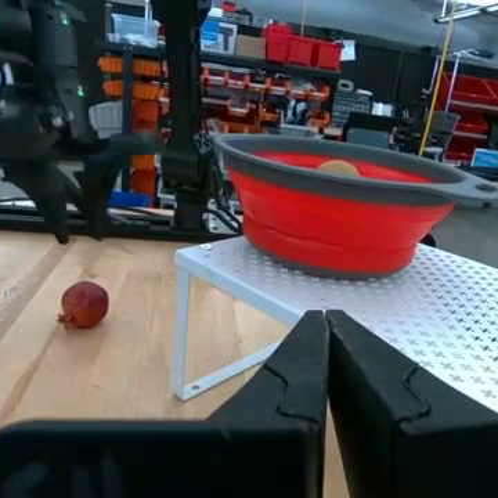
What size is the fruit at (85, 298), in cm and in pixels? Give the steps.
True size: about 4.7 cm
Edges: (80, 326), (89, 281)
Size in pixels = sqrt((89 - 80)^2 + (326 - 281)^2) = 46 px
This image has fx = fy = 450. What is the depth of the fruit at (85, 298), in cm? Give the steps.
Depth = focal length * true size / size in pixels = 450 * 4.7 / 46 = 46.0 cm
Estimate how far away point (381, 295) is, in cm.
31.2
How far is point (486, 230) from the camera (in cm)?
445.1
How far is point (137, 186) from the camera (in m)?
2.667
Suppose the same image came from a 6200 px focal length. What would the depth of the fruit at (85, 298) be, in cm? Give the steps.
Depth = focal length * true size / size in pixels = 6200 * 4.7 / 46 = 633.5 cm
